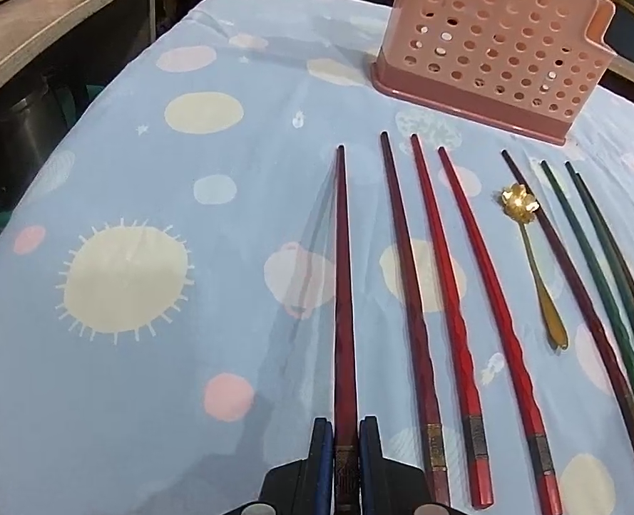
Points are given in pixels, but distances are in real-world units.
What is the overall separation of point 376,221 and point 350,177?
3.6 cm

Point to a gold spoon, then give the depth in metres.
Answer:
(550, 316), 0.210 metres

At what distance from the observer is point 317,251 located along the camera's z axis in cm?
21.5

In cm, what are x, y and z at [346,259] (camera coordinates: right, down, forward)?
(1.4, 0.1, 21.4)

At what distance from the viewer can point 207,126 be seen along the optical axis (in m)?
0.268

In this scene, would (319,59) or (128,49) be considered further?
(128,49)

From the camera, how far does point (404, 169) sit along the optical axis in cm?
26.9

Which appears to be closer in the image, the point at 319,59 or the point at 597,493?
the point at 597,493

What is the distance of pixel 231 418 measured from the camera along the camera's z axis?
15.6 centimetres

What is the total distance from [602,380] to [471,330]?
8.4 centimetres

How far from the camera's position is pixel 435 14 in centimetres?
27.7

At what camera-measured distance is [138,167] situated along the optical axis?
0.237 m

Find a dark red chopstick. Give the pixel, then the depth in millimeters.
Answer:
[344, 316], 191 millimeters

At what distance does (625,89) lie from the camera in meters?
0.684

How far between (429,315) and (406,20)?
22.3cm

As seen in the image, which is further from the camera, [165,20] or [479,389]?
[165,20]

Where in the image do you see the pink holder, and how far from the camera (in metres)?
(493, 45), 0.286 metres

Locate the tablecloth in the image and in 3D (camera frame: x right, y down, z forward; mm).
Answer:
(115,423), at (-78, 61, 146)

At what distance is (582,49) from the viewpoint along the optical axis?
27.6 cm

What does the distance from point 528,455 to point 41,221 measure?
0.268 meters

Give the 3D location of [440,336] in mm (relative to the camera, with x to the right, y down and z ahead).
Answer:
(57, 36, 194)
